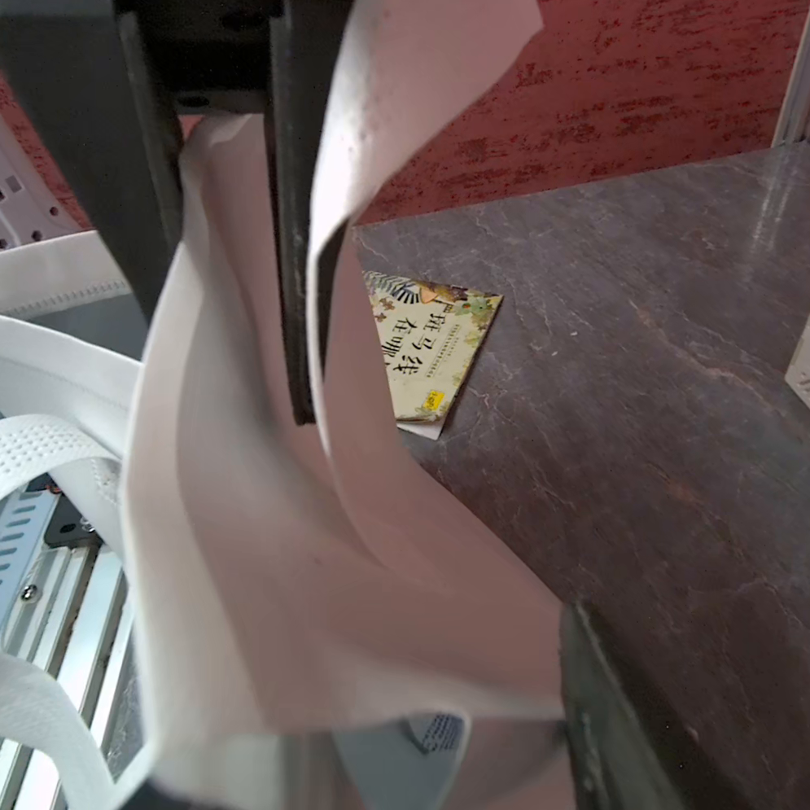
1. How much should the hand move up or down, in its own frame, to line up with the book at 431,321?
13.6 centimetres down
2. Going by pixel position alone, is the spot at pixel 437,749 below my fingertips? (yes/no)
Yes
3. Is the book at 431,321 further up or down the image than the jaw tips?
Up
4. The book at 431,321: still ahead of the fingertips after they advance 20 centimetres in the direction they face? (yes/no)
Yes
